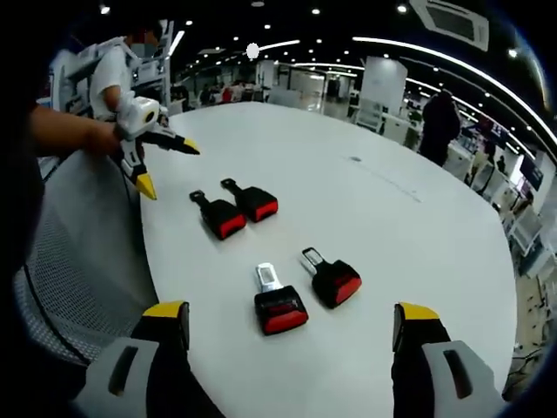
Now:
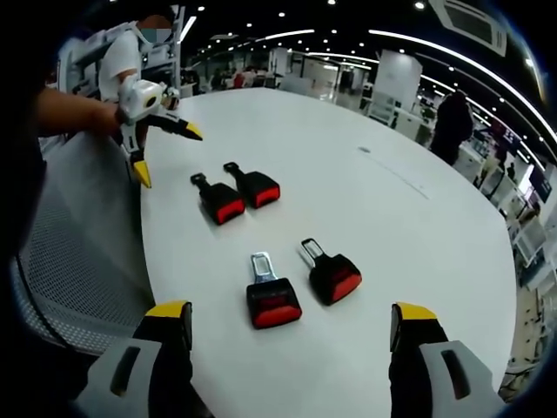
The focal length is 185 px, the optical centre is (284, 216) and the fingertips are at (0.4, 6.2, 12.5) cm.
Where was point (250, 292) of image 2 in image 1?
[258, 301]
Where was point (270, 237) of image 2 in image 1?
[271, 248]
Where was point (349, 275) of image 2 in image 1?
[349, 279]
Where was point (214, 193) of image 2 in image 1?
[214, 209]
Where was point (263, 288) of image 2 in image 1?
[270, 296]
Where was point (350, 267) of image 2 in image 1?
[350, 272]
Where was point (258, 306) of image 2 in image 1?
[266, 313]
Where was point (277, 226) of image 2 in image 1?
[277, 238]
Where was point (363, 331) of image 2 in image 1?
[366, 331]
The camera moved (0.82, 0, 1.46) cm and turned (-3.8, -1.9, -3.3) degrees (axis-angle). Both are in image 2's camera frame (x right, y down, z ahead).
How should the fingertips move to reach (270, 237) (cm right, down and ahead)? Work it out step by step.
In image 1: (271, 248)
Lens distortion: small
Corrected for the turn = (271, 248) rotated by (3.8, 1.9, 3.3) degrees = (276, 235)
Disparity in x = 276 - 270 = 6 px, too small to triangulate
Depth ≈ 26.1 cm
Right of the camera = (x - centre x) * depth / focal length = (270 - 284) * 26.1 / 185 = -2.0 cm
Down from the camera = (y - centre y) * depth / focal length = (237 - 216) * 26.1 / 185 = 3.0 cm
Offset = (right, down, depth) - fingertips = (-2.0, 3.0, 26.1) - (0.4, 6.2, 12.5) = (-2.4, -3.2, 13.6) cm
Between the fingers? no
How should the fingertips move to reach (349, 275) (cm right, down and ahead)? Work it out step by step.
In image 1: (349, 279)
Lens distortion: small
Corrected for the turn = (349, 279) rotated by (3.8, 1.9, 3.3) degrees = (351, 270)
Disparity in y = 270 - 275 = -5 px, too small to triangulate
Depth ≈ 19.1 cm
Right of the camera ≈ 7.3 cm
Down from the camera ≈ 6.6 cm
Offset = (right, down, depth) - fingertips = (7.3, 6.6, 19.1) - (0.4, 6.2, 12.5) = (6.9, 0.4, 6.6) cm
Between the fingers? no
